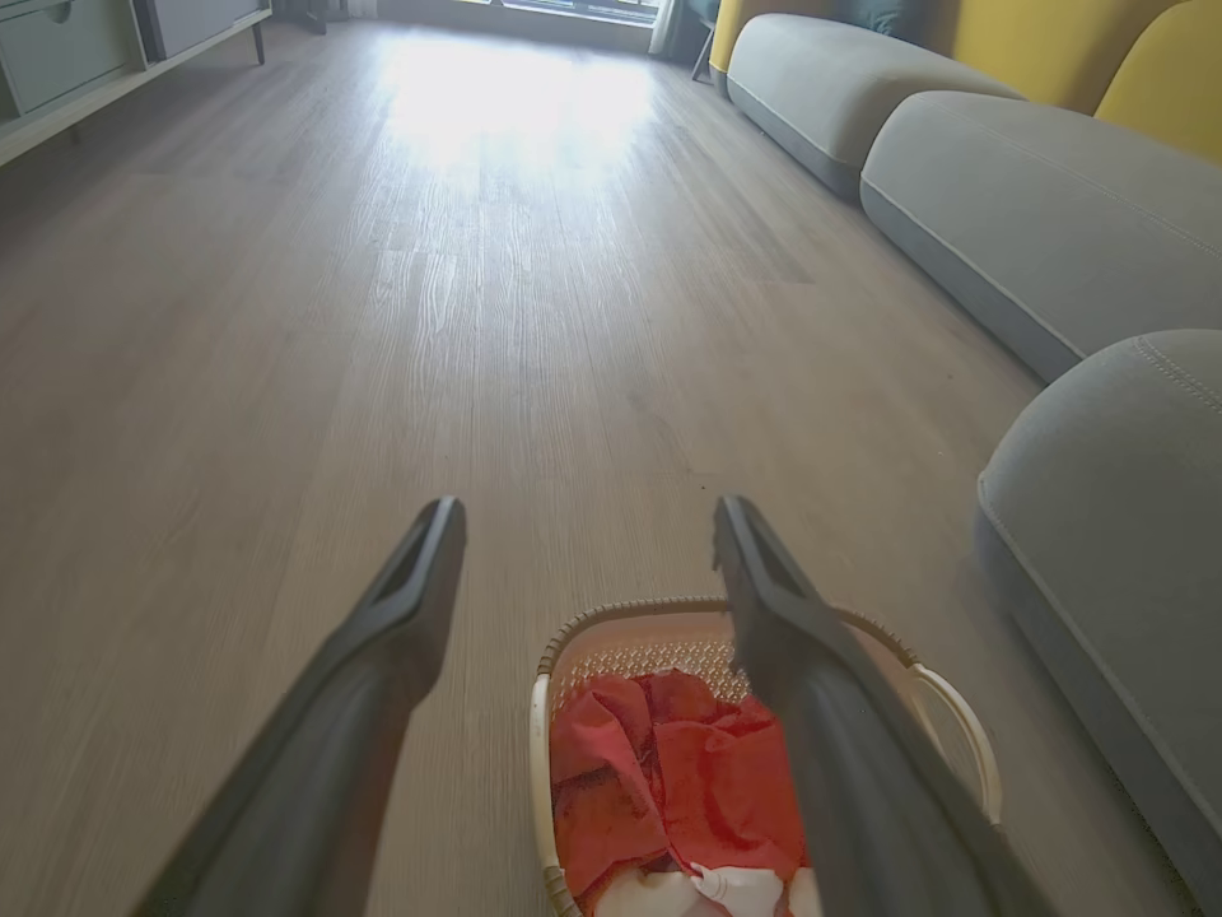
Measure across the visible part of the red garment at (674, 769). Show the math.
Physical span ≈ 14.0 cm
Opposite edges: (667, 672), (683, 868)
Span in pixels = sqrt((683 - 667)^2 + (868 - 672)^2) = 197 px
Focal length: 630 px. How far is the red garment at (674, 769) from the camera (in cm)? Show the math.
Distance from the camera = focal length * physical span / span in pixels = 630 * 14.0 / 197 = 44.8 cm
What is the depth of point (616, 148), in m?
1.907
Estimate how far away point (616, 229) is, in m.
1.430
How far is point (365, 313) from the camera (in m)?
1.023
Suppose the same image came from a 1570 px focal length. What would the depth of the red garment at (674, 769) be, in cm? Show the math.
Distance from the camera = focal length * physical span / span in pixels = 1570 * 14.0 / 197 = 111.6 cm
